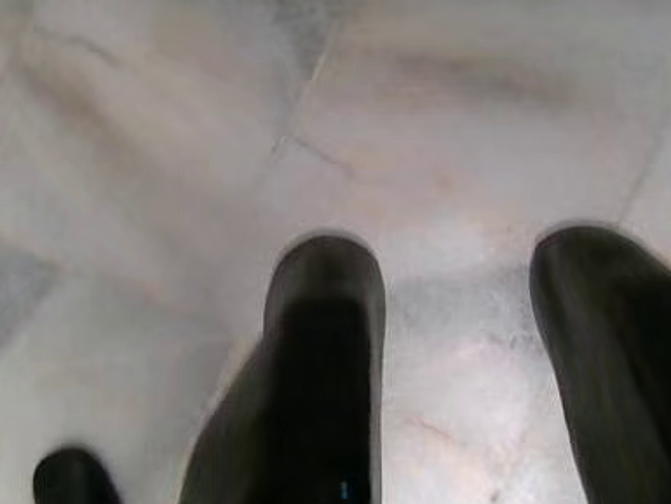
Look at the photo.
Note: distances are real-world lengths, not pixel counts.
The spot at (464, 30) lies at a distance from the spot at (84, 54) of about 0.37 meters.
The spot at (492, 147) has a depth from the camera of 0.66 meters.
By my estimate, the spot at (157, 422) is 0.66 meters from the camera.
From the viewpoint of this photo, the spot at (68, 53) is 0.69 meters away.
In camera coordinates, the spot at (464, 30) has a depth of 0.67 meters.
